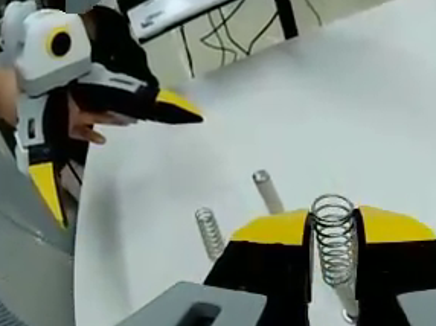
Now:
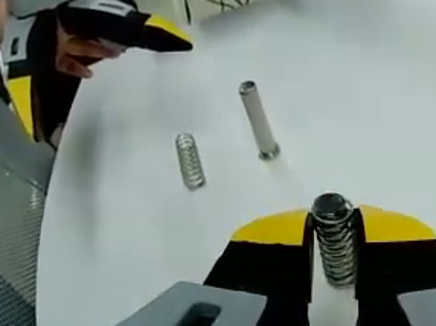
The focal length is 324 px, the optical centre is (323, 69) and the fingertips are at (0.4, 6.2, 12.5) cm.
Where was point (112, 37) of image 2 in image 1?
[123, 111]
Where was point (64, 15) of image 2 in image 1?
[75, 90]
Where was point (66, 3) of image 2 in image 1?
[76, 80]
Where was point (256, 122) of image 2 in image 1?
[270, 201]
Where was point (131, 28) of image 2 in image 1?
[142, 103]
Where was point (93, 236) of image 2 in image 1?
[125, 303]
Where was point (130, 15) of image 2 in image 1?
[140, 91]
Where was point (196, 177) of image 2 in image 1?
[216, 244]
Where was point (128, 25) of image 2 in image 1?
[139, 100]
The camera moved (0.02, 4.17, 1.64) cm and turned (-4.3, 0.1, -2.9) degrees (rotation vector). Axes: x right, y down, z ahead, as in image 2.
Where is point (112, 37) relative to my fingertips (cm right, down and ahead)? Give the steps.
In image 1: (123, 111)
Lens distortion: too large to triangulate
Depth by eye: about 24.2 cm
Right of the camera: about -18.8 cm
Down from the camera: about -2.9 cm
Offset = (right, down, depth) - fingertips = (-18.8, -2.9, 24.2) - (0.4, 6.2, 12.5) = (-19.2, -9.1, 11.7) cm
Between the fingers? no
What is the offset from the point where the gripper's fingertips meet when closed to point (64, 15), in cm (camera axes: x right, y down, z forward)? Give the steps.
In image 1: (75, 90)
Lens distortion: too large to triangulate
Depth by eye: about 21.2 cm
Right of the camera: about -22.5 cm
Down from the camera: about -4.7 cm
Offset = (right, down, depth) - fingertips = (-22.5, -4.7, 21.2) - (0.4, 6.2, 12.5) = (-22.9, -10.9, 8.7) cm
Between the fingers? no
